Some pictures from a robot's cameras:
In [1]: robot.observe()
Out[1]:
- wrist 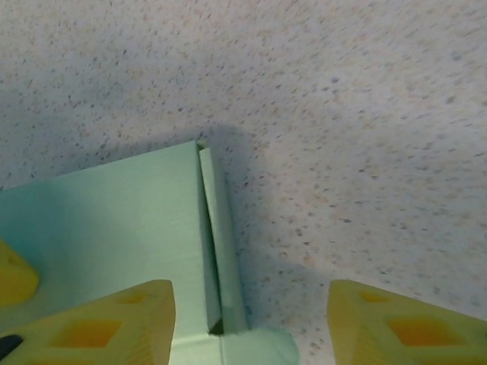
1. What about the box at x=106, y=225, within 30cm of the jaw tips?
yes
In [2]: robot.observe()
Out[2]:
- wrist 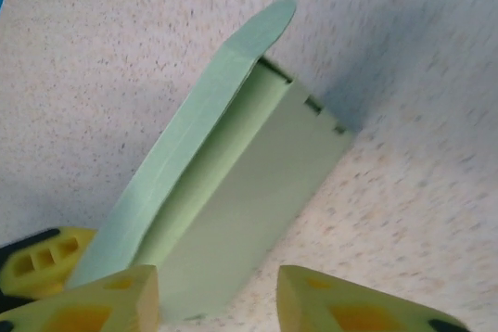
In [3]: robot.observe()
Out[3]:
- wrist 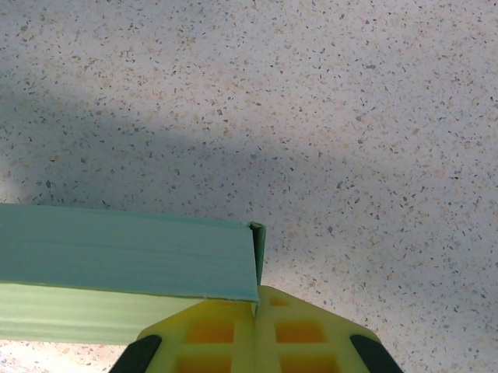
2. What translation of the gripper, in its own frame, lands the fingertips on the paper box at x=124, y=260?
4cm to the left; 2cm up; 0cm back
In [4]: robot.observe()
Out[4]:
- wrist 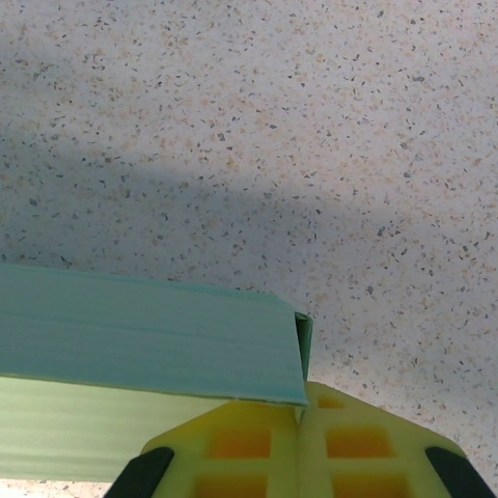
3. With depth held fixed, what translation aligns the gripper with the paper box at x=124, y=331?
4cm to the left; 2cm up
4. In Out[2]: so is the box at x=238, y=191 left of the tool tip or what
no
